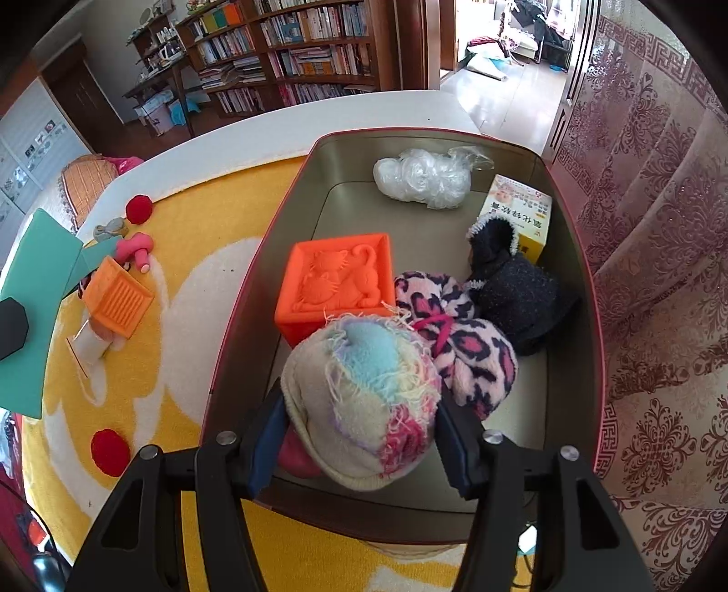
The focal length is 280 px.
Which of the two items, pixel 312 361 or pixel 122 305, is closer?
pixel 312 361

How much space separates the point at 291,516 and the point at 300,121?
1.426 feet

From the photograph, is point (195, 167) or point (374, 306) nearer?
point (374, 306)

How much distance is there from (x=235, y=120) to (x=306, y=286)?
2.39 meters

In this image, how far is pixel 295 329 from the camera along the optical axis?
0.405 feet

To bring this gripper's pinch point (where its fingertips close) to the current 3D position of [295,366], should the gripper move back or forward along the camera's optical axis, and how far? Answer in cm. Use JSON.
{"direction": "back", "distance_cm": 3.1}

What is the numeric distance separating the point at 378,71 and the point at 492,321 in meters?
1.48

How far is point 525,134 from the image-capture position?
1309 mm

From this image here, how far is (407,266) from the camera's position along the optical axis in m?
0.19

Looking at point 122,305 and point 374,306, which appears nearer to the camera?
point 374,306

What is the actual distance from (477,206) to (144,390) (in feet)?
1.07

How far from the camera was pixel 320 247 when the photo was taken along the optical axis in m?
0.14

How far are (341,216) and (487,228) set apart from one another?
122 millimetres

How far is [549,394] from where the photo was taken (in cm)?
13.7

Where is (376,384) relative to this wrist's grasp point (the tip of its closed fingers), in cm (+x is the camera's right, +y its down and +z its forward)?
(0.4, -1.5, -4.9)

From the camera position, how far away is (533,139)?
1286mm

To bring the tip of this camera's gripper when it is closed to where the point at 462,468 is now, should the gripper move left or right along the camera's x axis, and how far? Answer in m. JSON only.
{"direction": "right", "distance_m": 0.029}

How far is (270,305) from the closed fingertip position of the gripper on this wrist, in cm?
7.4

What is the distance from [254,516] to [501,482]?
0.15m

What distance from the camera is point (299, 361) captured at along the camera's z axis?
9.7 centimetres

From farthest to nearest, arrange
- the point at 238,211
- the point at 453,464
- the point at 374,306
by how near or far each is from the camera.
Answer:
the point at 238,211 > the point at 374,306 > the point at 453,464

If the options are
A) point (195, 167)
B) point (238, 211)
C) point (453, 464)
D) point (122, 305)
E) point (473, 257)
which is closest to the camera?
point (453, 464)

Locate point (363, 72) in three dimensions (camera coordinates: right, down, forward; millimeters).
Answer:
(27, -1277, 1092)

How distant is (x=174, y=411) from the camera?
0.561ft

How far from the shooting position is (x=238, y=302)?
13.2cm

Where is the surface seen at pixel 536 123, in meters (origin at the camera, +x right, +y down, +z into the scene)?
(1.296, -1.357, 1.373)

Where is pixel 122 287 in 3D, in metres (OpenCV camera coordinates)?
(-0.215, -0.021, 0.187)
